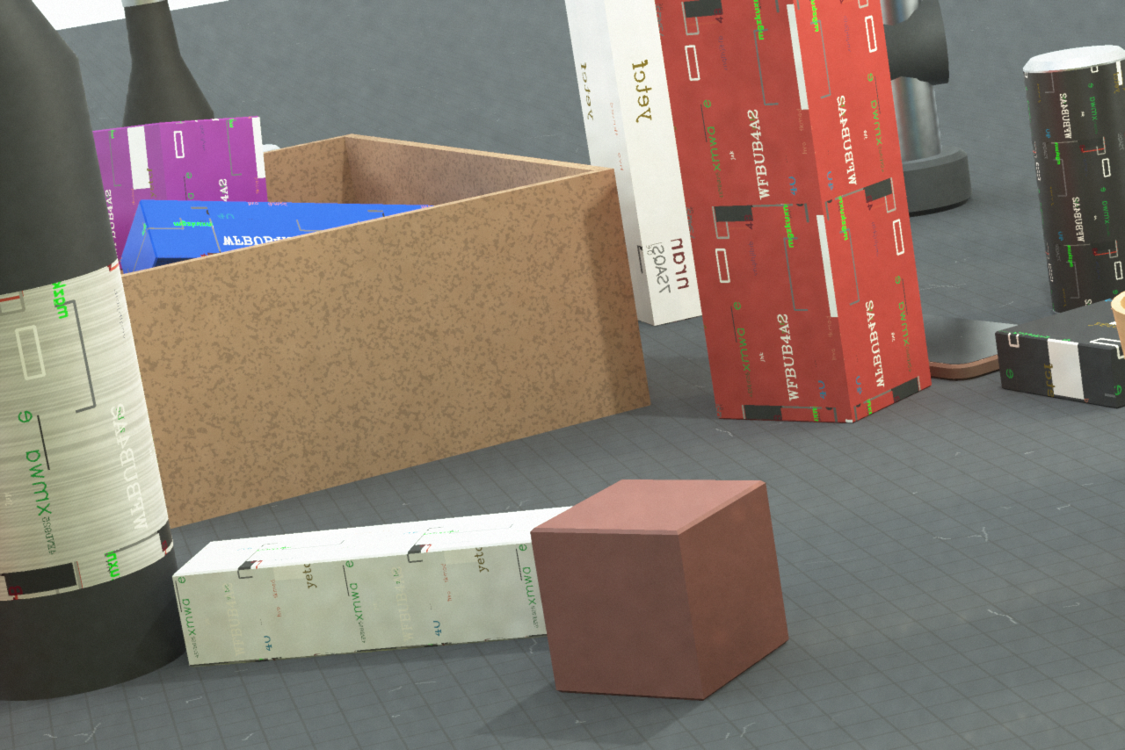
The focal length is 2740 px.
In this picture, how far from the camera is the box at <362, 589>, in feet?
3.4 ft.
Between the box at <362, 589> and the can at <1080, 169>, how far is it, in feet?
1.7 ft.
Which is farther away in this picture, the cube at <660, 587> or the spot at pixel <651, 219>?
The spot at pixel <651, 219>.
Tell me the distance from the viewpoint to the can at <1080, 169>. Report lengths in feet.
4.5 ft.
If I'm looking through this camera, how far away is the spot at pixel <784, 157>, in feet?
4.1 ft.
Pick the farther one: the spot at pixel <970, 50> or the spot at pixel <275, 522>.
The spot at pixel <970, 50>.
Can you measure the cube at <660, 587> to the spot at pixel <743, 408>, in feet?
1.3 ft.
